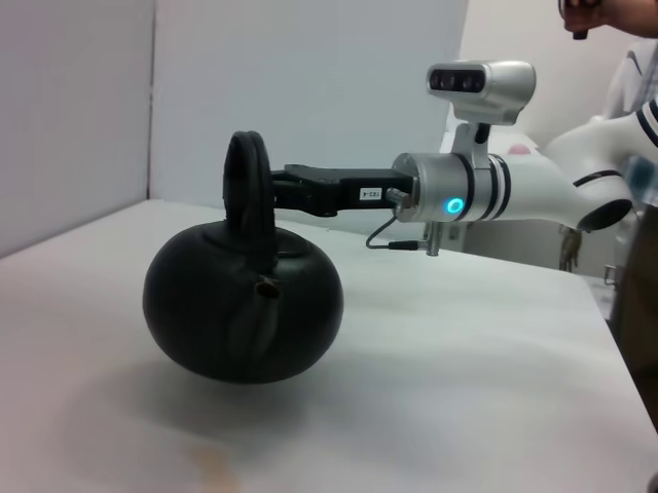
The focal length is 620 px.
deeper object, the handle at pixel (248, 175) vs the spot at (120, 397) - the spot at (120, 397)
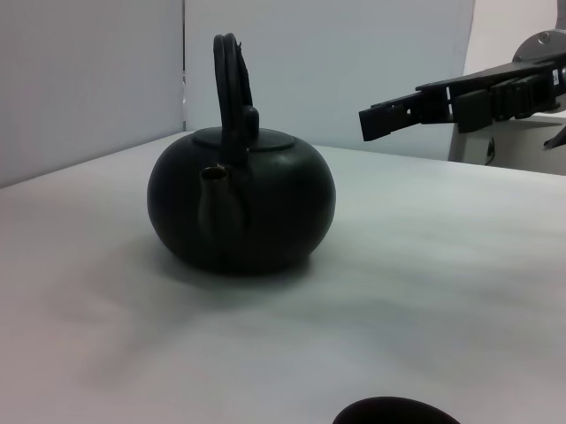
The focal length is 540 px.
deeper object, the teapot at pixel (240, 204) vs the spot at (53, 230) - the spot at (53, 230)
